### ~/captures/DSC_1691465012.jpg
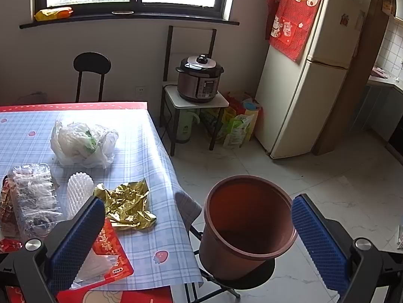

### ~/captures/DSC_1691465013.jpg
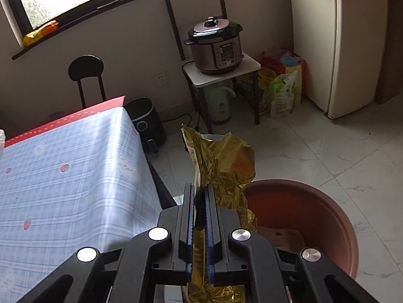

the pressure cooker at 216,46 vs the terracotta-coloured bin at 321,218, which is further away the pressure cooker
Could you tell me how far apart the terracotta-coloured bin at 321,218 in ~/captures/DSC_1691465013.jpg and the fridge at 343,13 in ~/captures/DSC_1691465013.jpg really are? approximately 1.07 m
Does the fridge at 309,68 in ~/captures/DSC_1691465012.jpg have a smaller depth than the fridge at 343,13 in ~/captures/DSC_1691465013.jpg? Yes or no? no
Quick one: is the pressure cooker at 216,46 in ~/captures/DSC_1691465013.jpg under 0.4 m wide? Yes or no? yes
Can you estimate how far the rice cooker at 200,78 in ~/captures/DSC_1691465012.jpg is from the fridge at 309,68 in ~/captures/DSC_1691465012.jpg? approximately 0.73 m
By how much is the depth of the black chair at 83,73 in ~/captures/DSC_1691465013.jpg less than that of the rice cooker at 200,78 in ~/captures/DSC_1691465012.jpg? 0.35 m
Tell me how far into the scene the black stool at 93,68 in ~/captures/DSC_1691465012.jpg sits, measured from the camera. approximately 1.17 m
